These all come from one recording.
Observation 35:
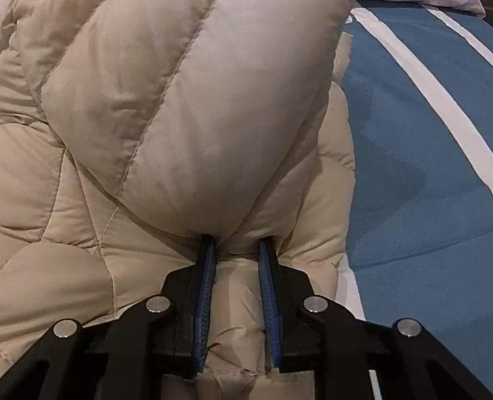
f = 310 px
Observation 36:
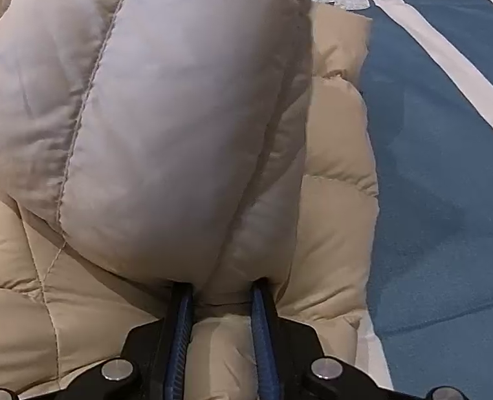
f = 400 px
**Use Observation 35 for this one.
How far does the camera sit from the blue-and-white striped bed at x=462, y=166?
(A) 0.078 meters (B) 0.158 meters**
(B)

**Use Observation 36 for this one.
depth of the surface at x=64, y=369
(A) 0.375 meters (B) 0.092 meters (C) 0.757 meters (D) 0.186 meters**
(B)

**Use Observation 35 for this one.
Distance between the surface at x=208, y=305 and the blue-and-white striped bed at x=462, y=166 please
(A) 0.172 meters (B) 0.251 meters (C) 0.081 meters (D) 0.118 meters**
(A)

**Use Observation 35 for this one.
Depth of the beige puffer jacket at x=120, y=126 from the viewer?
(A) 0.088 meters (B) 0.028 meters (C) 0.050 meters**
(A)

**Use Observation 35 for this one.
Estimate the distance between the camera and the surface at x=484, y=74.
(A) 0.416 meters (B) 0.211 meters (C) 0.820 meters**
(B)

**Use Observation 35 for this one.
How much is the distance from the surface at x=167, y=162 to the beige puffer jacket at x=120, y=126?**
0.020 meters.

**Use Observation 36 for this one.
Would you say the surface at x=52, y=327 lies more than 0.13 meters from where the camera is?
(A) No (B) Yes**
(A)

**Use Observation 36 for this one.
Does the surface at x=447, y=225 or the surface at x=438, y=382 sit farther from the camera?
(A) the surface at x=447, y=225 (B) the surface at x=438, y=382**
(A)

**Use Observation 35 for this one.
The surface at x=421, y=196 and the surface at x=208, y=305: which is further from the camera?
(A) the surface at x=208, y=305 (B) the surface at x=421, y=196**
(B)

